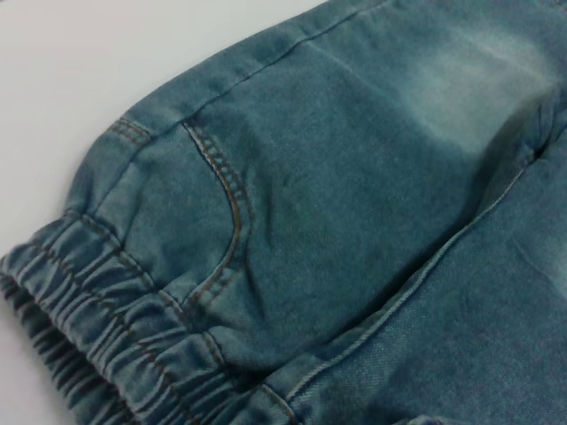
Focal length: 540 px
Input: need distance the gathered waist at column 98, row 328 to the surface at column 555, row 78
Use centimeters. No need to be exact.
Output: 38 centimeters
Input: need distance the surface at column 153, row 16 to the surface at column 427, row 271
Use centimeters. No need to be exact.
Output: 23 centimeters
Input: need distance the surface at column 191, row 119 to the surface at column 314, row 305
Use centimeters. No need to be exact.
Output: 13 centimeters
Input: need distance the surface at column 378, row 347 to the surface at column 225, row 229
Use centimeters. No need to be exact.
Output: 10 centimeters
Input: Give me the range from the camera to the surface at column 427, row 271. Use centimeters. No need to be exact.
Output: 30 centimeters
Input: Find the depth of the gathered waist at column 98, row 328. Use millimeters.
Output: 233 millimeters
